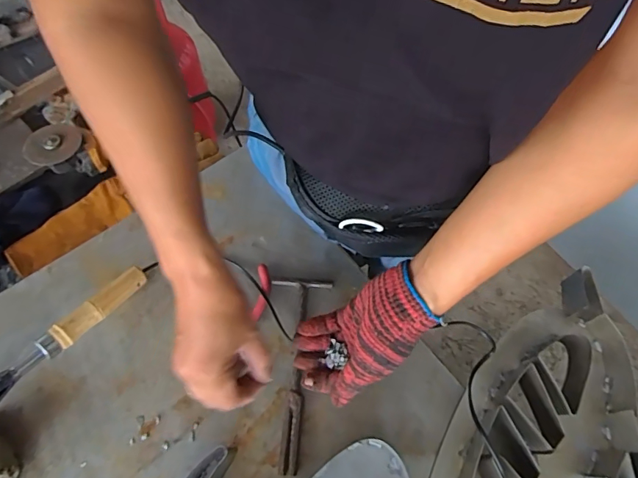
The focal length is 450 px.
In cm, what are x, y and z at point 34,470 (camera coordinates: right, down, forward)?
(-31.2, 25.4, 50.7)

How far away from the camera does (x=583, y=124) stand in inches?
11.82

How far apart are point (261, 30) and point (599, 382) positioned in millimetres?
554

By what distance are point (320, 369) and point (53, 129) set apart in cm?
67.5

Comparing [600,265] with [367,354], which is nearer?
[367,354]

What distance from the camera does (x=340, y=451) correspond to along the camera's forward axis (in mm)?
514

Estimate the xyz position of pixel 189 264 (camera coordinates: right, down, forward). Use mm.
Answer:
(-113, 22, 398)

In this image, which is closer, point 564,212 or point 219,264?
point 564,212

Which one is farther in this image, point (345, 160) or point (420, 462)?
point (420, 462)

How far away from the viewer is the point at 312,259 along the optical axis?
0.609 m

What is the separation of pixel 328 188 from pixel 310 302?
0.195 meters

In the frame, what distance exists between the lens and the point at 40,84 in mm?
870

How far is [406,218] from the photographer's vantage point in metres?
0.472

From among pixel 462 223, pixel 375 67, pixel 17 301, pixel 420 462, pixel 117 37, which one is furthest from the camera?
pixel 17 301

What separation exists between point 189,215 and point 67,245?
52.9 centimetres

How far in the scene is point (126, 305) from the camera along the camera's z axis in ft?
1.918

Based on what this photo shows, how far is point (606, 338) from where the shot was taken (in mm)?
544

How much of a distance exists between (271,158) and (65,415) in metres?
0.384

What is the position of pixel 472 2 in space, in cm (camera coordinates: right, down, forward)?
(7.2, -11.2, 20.9)

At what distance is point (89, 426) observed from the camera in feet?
1.730

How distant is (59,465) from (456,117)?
1.790ft

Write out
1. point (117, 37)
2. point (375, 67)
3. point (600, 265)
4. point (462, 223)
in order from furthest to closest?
1. point (600, 265)
2. point (462, 223)
3. point (117, 37)
4. point (375, 67)

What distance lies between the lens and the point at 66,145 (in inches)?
31.39
